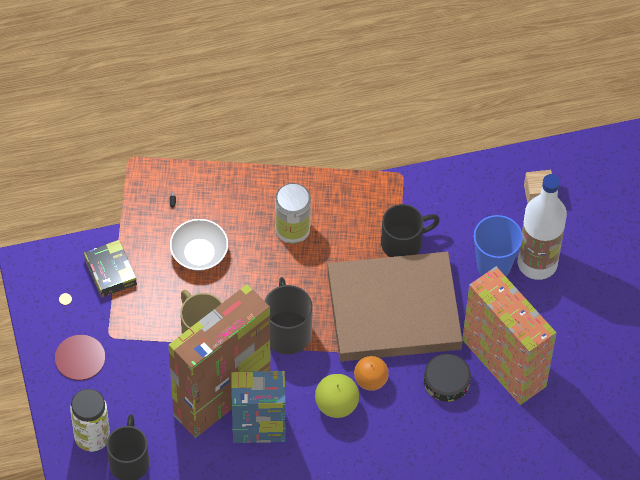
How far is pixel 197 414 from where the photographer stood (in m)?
5.03

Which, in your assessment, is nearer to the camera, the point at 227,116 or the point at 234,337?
the point at 234,337

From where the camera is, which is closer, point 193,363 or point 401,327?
point 193,363

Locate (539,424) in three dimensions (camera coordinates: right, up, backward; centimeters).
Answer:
(40.1, -33.7, -513.3)

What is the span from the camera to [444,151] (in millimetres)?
6140

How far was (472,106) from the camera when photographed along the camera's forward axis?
20.333 feet

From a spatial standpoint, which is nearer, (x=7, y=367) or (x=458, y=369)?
(x=458, y=369)

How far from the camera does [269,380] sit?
4.99 m

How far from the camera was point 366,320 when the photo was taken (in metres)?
5.19

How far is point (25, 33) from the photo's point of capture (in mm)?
6275

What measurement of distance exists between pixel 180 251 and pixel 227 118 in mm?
934

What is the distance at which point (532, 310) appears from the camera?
5000 mm

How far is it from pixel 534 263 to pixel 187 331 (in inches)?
28.41

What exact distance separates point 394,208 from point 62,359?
0.68 metres

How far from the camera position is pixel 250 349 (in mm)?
4996

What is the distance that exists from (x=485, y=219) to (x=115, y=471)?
82.8 centimetres

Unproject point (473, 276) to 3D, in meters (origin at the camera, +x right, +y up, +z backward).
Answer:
(0.288, -0.069, -5.280)

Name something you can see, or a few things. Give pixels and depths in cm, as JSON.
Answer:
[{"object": "mug", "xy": [289, 318], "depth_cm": 522.6}, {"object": "box", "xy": [394, 306], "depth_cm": 520.8}]
